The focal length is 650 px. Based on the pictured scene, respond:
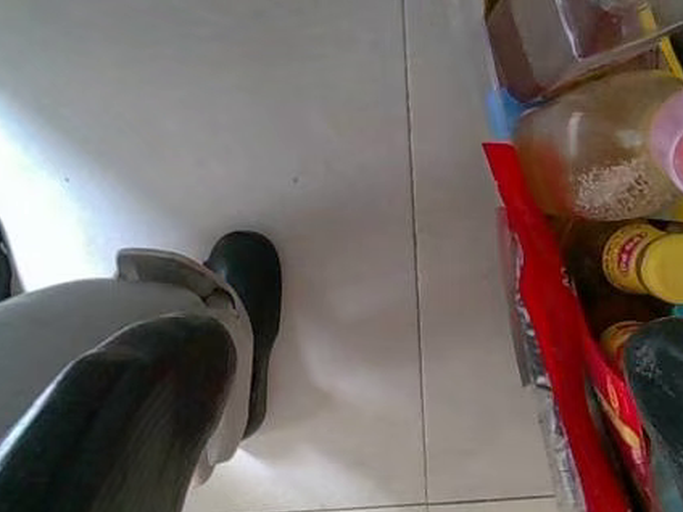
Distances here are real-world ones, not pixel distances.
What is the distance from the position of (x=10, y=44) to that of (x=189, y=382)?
25.14 inches

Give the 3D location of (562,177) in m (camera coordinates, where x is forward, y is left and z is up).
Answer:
(0.337, -0.118, 0.042)

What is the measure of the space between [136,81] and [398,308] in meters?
0.330

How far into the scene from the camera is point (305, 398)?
2.156 ft

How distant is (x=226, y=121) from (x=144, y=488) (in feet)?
1.878

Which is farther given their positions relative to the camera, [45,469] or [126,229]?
[126,229]

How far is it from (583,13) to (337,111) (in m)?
0.336

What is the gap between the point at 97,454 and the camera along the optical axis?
65mm

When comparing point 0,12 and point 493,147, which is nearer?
point 493,147

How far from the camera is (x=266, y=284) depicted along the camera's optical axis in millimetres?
608

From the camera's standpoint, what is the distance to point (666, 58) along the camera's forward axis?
0.317m

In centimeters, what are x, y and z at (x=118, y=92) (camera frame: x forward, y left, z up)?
(61.8, 20.8, 15.3)

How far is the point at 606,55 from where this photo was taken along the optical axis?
0.999 ft

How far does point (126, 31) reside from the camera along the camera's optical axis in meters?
0.609

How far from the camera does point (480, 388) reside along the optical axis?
0.654 m

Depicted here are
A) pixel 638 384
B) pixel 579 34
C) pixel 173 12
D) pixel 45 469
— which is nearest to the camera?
pixel 45 469

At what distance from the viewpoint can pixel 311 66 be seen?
60.8cm

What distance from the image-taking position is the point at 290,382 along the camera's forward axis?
65.5 centimetres

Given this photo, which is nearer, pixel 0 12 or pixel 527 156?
pixel 527 156

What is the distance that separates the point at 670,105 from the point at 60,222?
0.551m

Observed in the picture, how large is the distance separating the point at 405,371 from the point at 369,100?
0.886 ft

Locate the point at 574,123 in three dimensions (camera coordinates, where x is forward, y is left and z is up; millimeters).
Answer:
(326, -120, 69)

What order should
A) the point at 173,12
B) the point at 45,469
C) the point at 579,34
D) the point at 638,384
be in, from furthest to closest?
1. the point at 173,12
2. the point at 579,34
3. the point at 638,384
4. the point at 45,469
